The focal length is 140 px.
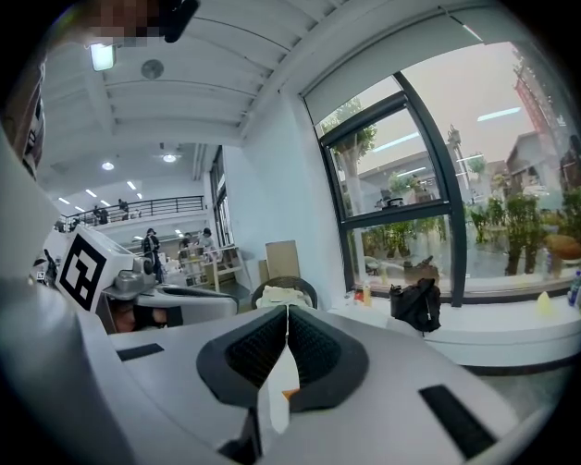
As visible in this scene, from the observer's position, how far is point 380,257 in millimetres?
1093

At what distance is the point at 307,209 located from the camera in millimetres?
1189

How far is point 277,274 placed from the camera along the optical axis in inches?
67.46

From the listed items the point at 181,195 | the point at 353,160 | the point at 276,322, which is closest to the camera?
the point at 276,322

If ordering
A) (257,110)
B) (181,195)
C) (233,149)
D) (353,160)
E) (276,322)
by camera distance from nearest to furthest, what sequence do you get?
(276,322) < (353,160) < (257,110) < (233,149) < (181,195)

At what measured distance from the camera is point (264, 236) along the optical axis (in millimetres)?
1875

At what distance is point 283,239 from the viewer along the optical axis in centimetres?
153.3

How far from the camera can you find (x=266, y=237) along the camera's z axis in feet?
5.994

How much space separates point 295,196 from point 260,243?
3.277 feet

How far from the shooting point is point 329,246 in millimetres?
1166

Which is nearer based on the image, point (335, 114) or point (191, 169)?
point (335, 114)

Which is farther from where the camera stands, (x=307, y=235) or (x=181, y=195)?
(x=181, y=195)

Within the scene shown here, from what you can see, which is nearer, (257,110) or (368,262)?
(368,262)

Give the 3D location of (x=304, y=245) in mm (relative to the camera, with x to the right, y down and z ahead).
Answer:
(133, 120, 1278)

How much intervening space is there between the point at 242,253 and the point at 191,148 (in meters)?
5.444

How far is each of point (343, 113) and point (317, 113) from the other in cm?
26.5

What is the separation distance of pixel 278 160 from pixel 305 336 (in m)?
1.589

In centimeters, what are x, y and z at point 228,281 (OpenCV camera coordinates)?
(-131.9, 103.5, 269.5)

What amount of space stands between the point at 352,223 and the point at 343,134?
2.694 feet

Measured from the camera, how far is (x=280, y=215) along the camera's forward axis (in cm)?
151.4

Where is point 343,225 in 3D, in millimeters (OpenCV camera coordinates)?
(496, -70, 1253)

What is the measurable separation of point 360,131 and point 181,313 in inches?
58.38

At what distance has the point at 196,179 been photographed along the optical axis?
5941mm
